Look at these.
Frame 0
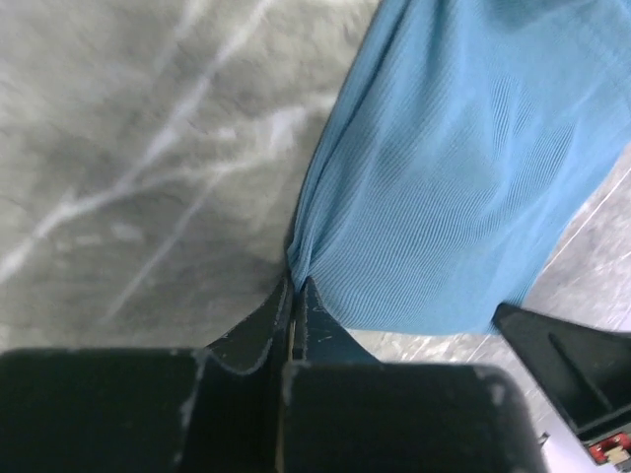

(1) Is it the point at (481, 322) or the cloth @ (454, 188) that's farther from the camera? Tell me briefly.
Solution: The point at (481, 322) sits farther back.
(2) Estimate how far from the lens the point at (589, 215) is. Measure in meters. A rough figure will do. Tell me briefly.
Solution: Roughly 0.31 m.
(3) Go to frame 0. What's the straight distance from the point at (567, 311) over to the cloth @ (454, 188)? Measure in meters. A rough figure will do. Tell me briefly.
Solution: Just about 0.32 m.
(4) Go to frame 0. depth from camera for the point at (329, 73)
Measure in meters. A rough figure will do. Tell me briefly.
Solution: It's 0.12 m away.
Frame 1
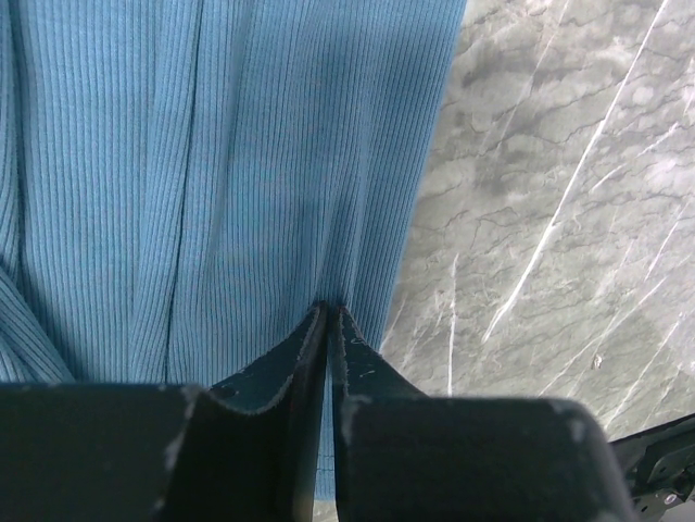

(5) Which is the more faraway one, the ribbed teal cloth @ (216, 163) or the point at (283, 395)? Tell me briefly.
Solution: The ribbed teal cloth @ (216, 163), by depth.
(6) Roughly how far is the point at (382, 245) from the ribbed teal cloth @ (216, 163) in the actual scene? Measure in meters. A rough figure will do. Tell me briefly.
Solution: They're about 0.06 m apart.
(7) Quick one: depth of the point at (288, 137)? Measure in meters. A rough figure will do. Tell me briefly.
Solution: Roughly 0.12 m.
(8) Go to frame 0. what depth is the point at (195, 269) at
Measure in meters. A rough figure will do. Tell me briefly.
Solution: I'd estimate 0.13 m.
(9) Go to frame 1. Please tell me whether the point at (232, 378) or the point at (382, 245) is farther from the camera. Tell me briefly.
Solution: That's the point at (382, 245).
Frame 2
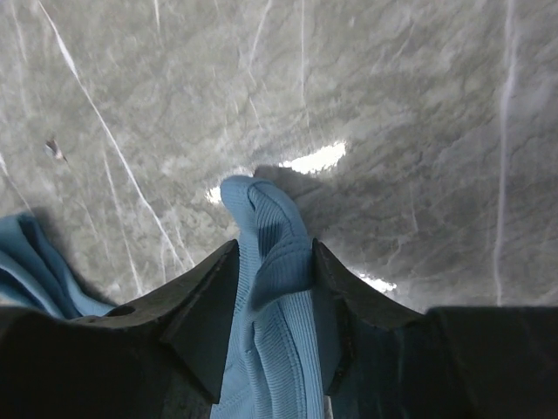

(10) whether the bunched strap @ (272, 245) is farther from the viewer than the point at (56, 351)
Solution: yes
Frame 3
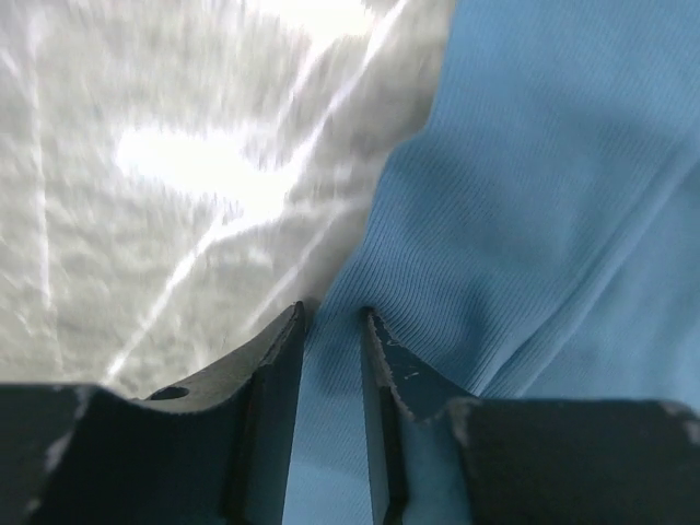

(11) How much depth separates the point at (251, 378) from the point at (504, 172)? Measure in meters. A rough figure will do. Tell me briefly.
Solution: The point at (504, 172) sits 0.05 m further back.
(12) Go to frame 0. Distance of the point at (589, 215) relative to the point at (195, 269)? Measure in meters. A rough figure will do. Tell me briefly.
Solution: They're about 0.32 m apart.
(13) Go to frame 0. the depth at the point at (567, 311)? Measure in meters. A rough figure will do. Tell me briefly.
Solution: The point at (567, 311) sits about 0.39 m away.
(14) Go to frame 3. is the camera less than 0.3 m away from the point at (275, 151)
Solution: yes
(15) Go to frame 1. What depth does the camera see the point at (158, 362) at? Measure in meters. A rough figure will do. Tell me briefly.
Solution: Around 0.14 m.
